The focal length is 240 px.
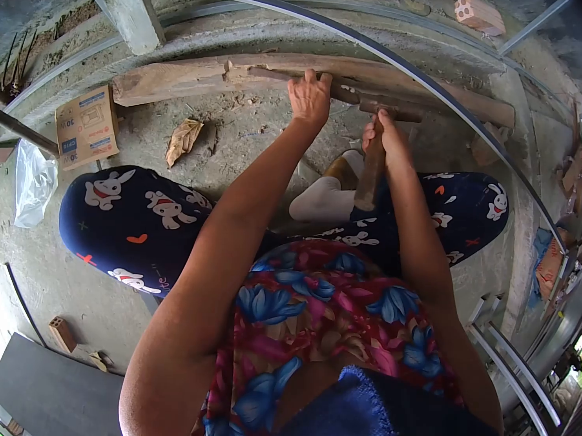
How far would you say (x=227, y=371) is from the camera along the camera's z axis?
0.149 m

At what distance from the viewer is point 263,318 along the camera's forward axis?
201 mm

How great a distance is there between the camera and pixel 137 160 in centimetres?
52.7

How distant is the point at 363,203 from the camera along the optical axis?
0.327 m

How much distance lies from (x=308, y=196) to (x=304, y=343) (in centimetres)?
37.1

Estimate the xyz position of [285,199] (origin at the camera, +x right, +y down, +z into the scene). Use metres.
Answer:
(-0.014, -0.048, 0.610)

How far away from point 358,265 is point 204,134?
0.448 metres

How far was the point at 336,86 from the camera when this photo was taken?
1.399ft

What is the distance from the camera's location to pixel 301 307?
0.713ft

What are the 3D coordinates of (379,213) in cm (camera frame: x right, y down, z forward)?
(16.0, -0.8, 41.7)

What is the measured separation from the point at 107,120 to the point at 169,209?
0.406m

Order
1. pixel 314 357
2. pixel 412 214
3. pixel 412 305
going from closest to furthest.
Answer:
pixel 314 357
pixel 412 305
pixel 412 214

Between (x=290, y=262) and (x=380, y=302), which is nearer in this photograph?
(x=380, y=302)

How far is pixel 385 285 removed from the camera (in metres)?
0.249

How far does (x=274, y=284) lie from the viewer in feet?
0.785

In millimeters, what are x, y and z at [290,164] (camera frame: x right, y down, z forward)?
(0, -84, 374)

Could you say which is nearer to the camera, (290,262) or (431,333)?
(431,333)

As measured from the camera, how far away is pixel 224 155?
55.5cm

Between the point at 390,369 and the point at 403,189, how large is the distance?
25.0 cm

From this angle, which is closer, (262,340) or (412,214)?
(262,340)

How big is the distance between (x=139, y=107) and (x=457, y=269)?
1113 millimetres

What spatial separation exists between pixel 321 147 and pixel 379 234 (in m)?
0.278

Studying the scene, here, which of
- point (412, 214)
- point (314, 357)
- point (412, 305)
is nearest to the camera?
point (314, 357)
